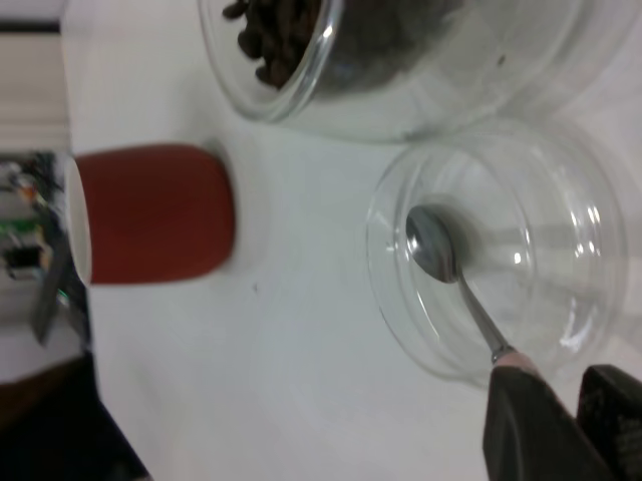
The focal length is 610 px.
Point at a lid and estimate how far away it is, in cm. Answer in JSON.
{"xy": [563, 251], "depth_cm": 16.7}
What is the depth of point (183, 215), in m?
0.368
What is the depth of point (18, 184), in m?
2.518
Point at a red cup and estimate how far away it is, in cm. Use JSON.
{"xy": [150, 213], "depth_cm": 35.8}
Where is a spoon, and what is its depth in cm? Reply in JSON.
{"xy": [436, 247], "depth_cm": 19.5}
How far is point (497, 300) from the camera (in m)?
0.189
